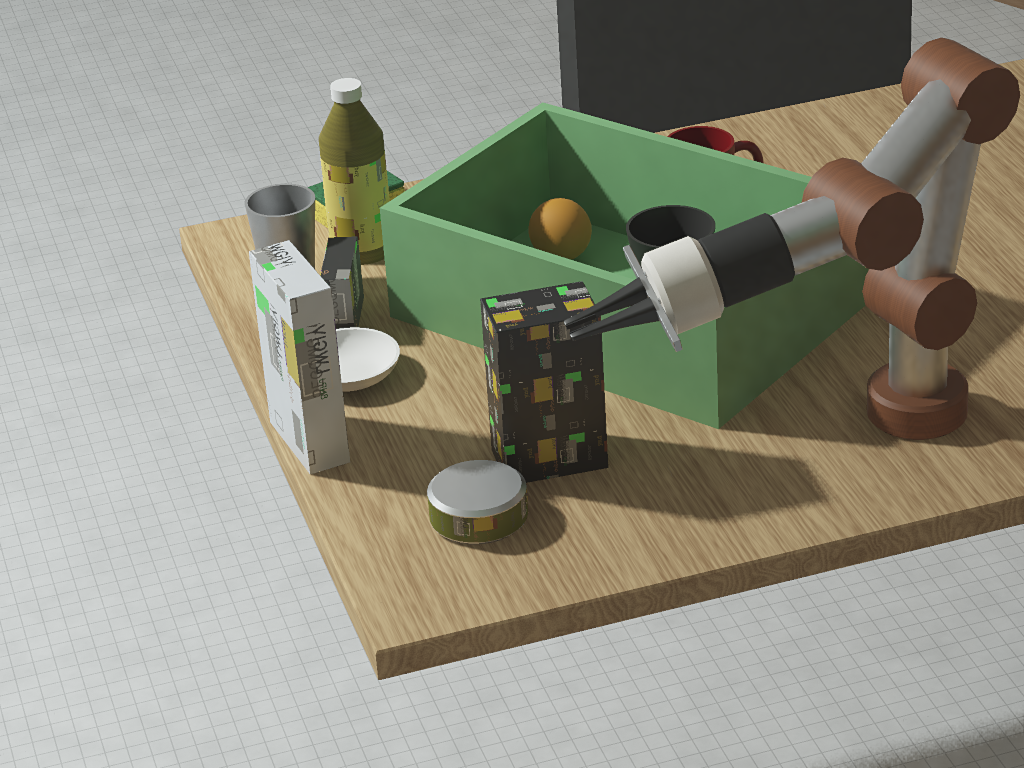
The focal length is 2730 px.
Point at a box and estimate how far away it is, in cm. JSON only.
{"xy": [544, 383], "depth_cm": 233.8}
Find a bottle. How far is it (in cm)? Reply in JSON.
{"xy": [354, 170], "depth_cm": 268.0}
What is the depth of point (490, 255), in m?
2.519
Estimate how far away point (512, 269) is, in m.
2.510
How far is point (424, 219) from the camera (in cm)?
255.8
